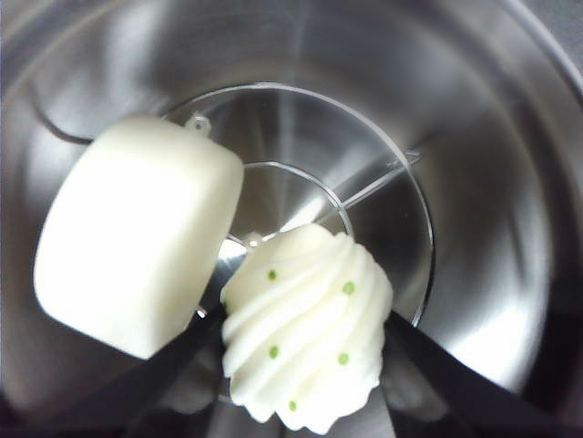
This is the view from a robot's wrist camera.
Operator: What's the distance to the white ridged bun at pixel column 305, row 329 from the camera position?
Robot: 10.8 centimetres
